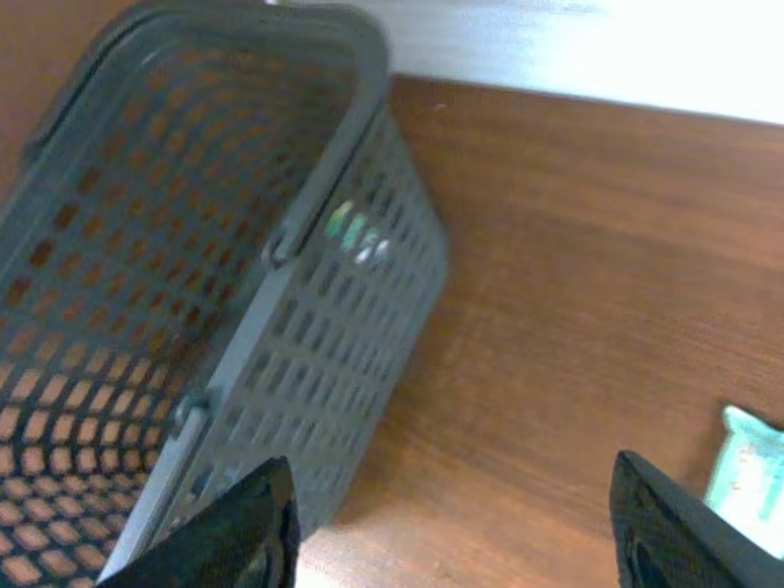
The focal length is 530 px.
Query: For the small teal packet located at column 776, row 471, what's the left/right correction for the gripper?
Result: Maybe 23.7 cm right.
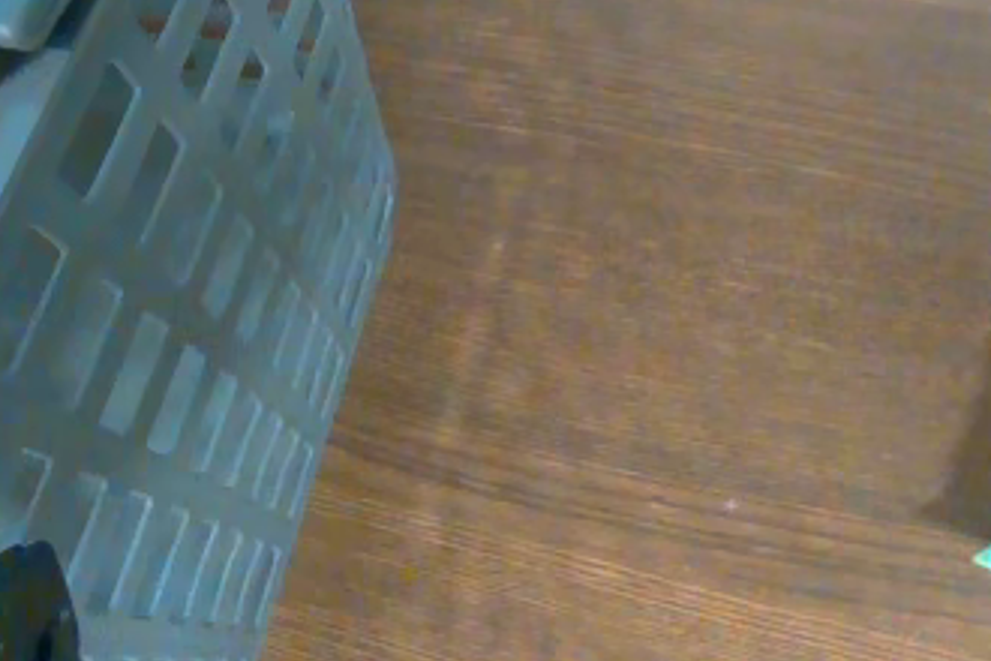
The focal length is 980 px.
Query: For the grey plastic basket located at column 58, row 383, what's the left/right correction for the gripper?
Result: Maybe 9.8 cm left.
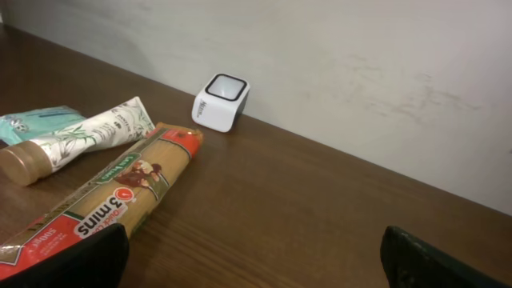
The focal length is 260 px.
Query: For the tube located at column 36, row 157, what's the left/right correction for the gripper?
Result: Maybe 25.2 cm left.
